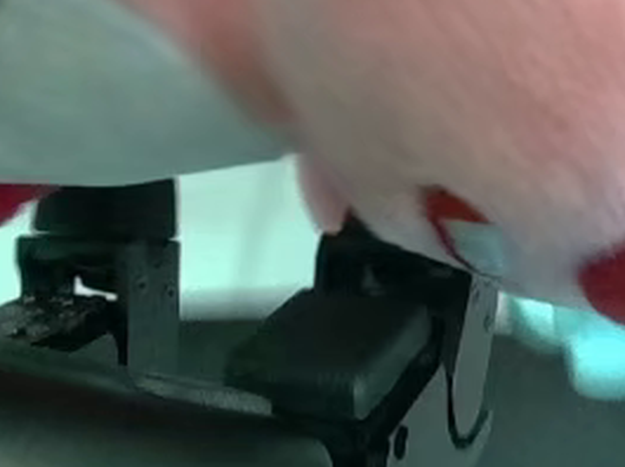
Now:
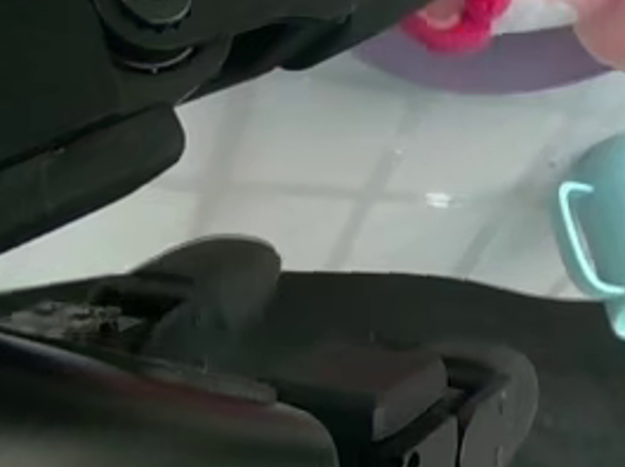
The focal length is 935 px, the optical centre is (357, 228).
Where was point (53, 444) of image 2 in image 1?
on the gripper
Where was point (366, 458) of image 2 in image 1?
on the gripper
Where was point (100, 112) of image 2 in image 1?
on the gripper
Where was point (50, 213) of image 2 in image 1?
on the gripper
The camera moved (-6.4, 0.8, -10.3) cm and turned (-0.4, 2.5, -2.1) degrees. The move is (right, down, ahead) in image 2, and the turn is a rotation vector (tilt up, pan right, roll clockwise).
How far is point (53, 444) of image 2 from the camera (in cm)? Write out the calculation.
Same point in image 1: it moves with the camera, so can't triangulate
Estimated depth ≈ 6.5 cm
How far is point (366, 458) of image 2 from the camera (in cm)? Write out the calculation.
Same point in image 1: it moves with the camera, so can't triangulate
Estimated depth ≈ 11.3 cm
